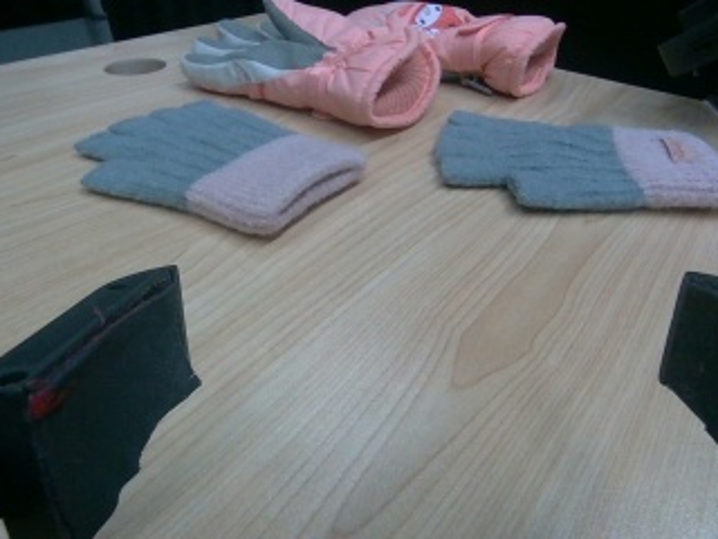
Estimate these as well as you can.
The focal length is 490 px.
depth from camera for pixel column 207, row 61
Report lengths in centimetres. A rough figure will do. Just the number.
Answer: 36
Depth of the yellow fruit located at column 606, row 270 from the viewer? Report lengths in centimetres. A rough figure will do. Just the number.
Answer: Not in view
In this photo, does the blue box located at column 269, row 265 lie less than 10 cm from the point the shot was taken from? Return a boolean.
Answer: No blue box in view
